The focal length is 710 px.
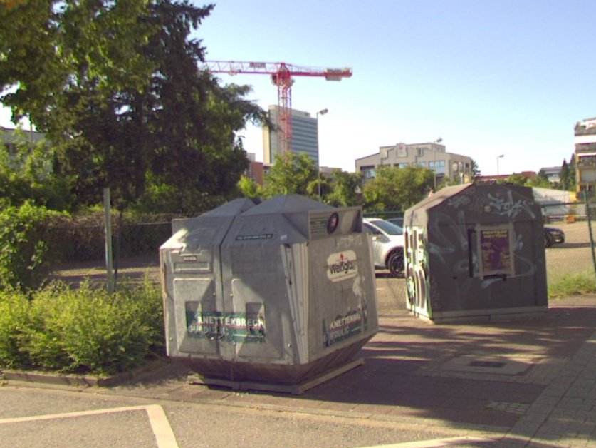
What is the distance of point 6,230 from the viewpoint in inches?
514

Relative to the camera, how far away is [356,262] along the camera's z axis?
6.48m

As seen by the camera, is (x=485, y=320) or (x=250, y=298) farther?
(x=485, y=320)

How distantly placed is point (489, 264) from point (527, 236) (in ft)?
2.10

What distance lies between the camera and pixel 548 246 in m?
9.44

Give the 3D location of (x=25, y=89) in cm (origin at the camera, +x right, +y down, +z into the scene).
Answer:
(-304, -147, 790)

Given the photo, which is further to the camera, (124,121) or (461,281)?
(124,121)

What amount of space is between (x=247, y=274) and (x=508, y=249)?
466 centimetres

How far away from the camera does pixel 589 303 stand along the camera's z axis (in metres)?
10.8

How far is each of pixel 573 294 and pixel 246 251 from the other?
7653mm

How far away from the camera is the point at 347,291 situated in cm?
622

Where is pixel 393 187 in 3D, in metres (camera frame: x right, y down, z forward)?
(9.31, -3.42, 69.32)

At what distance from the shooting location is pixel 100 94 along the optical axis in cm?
1004

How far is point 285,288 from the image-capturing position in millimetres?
5728

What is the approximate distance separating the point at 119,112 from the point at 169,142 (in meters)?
3.34

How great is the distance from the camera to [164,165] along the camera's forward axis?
135ft

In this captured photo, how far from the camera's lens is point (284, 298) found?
5700 mm

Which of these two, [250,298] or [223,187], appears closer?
[250,298]

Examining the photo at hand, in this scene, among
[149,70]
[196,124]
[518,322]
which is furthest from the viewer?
[196,124]

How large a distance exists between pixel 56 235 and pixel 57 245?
0.21 m

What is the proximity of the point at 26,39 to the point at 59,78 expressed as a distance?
71 centimetres

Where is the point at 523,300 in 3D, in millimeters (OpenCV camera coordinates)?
(2959, 970, 9369)

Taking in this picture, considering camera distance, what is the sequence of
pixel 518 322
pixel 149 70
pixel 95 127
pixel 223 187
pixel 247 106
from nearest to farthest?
pixel 518 322
pixel 149 70
pixel 95 127
pixel 223 187
pixel 247 106
